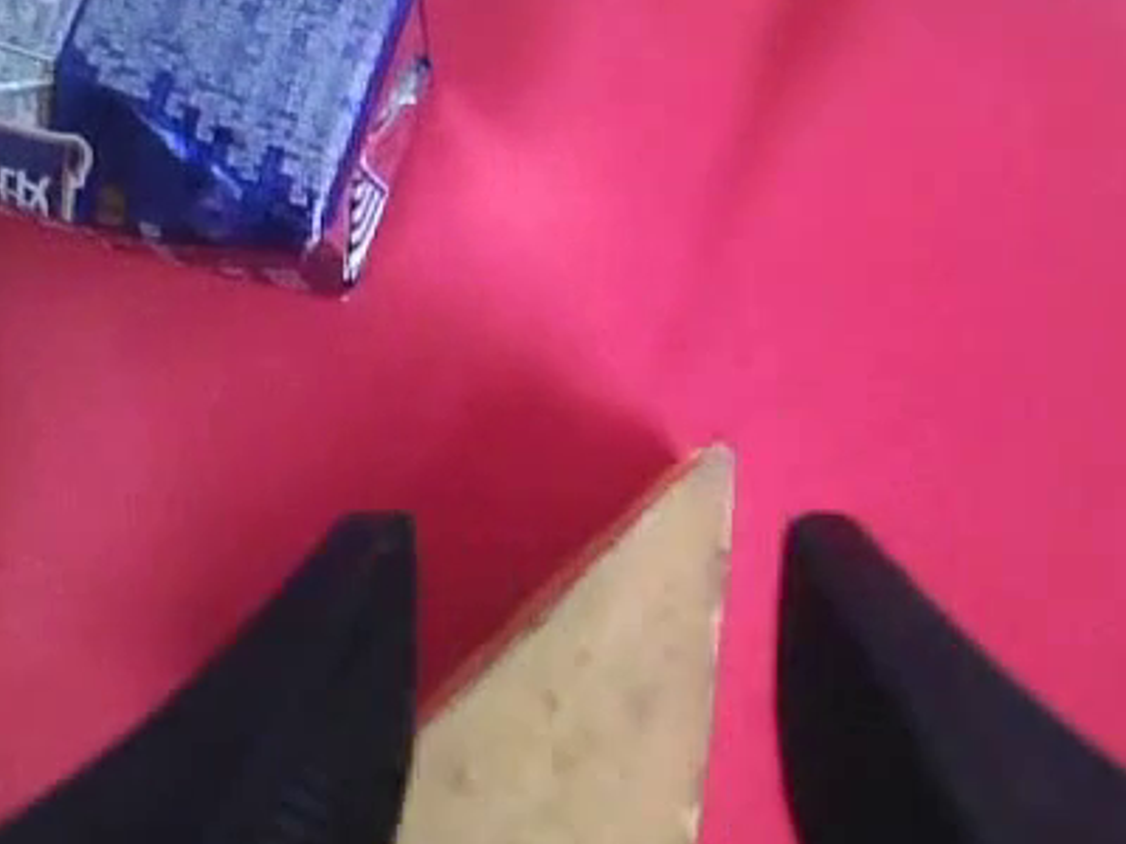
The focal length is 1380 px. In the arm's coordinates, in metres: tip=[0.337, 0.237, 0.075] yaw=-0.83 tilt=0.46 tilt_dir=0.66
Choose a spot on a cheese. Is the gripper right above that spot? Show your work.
Cheese: at (567, 763)
Where the gripper would land: (565, 509)
Offset right in the image ≈ 0.000 m
Offset up in the image ≈ -0.028 m
Image right, in the arm's axes = (cos(yaw), sin(yaw)) = (cos(-0.83), sin(-0.83)) = (0.675, -0.738)
Image up, in the arm's axes = (-sin(yaw), cos(yaw)) = (0.738, 0.675)
Move = offset right · image right + offset up · image up = 0.000 · (0.675, -0.738) + (-0.028) · (0.738, 0.675) = (-0.021, -0.019) m
New position = tip + move = (0.337, 0.237) + (-0.021, -0.019) = (0.316, 0.218) m
Distance to move = √((-0.021)² + (-0.019)²) = 0.028 m
Lined up (within 0.02 m)? 0.028 ≥ 0.02, so no
